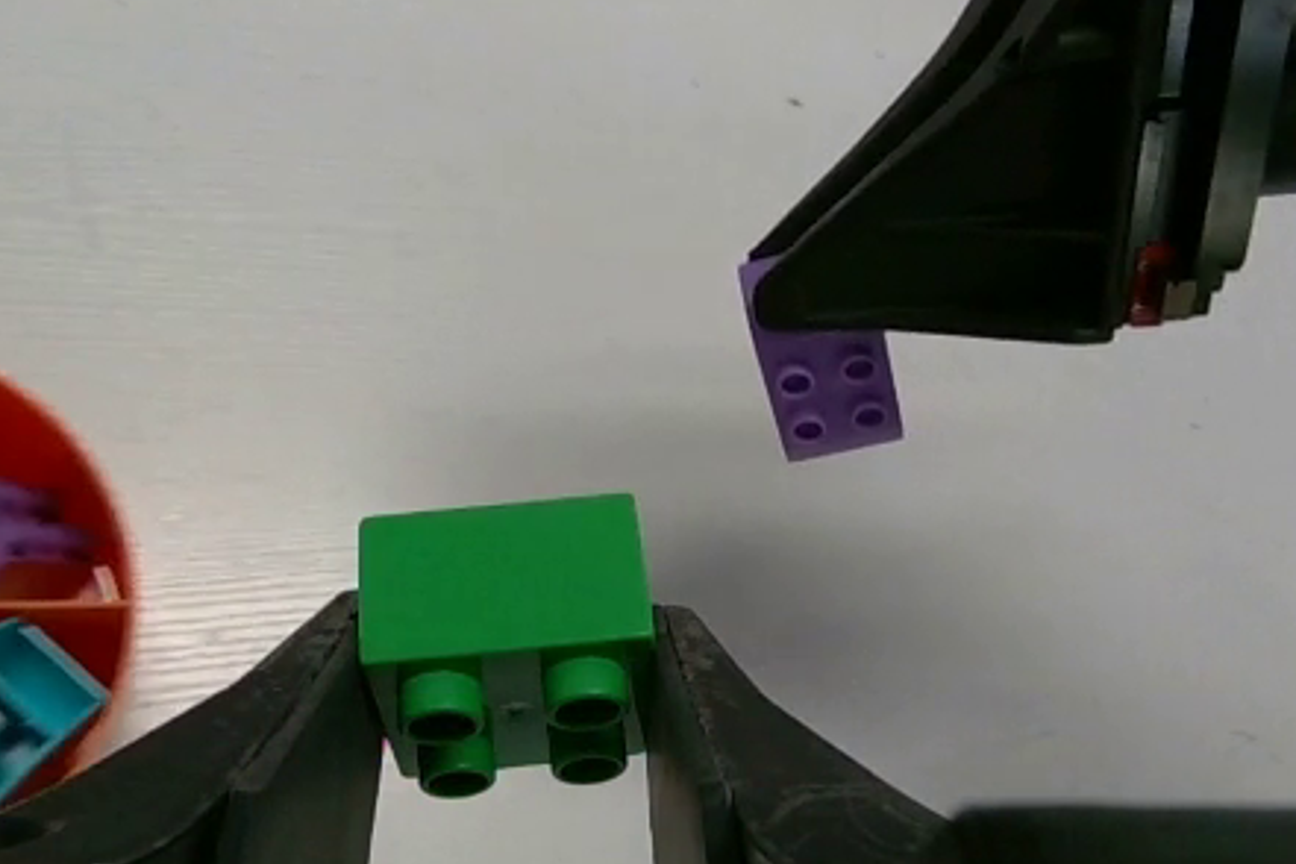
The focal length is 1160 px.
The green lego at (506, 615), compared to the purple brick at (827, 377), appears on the left side in the image.
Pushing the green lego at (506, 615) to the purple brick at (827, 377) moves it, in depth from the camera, farther
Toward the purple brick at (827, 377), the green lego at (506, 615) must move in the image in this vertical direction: up.
